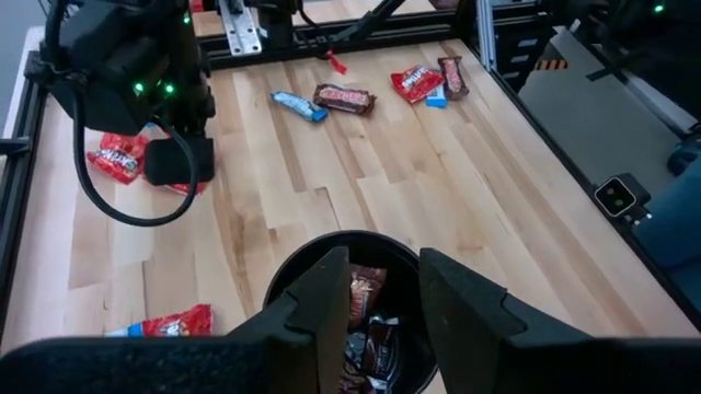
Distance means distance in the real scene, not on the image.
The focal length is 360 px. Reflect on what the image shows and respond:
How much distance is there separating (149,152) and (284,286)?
17.6 centimetres

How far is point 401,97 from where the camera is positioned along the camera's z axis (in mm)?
596

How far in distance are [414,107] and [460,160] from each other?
12.3cm

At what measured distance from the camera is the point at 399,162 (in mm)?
517

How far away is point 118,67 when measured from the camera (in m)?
0.233

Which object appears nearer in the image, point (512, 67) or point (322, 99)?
point (322, 99)

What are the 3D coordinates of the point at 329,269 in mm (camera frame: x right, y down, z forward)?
(-6, 17, 86)

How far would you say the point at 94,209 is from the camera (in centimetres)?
43.4

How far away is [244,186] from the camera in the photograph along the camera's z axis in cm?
47.2

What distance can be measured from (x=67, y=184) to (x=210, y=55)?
0.960 feet

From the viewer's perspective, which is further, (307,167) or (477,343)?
(307,167)

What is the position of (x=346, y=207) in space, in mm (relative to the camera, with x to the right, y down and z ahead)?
(-9, 9, 468)

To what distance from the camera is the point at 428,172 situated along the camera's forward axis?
51.3 centimetres

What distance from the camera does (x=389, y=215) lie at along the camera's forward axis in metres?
0.466

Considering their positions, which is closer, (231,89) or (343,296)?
(343,296)

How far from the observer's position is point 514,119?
1.934 ft

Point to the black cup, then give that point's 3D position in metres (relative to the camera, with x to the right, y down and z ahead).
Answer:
(362, 329), at (0.009, 0.138, 0.377)

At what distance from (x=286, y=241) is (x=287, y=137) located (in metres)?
0.172
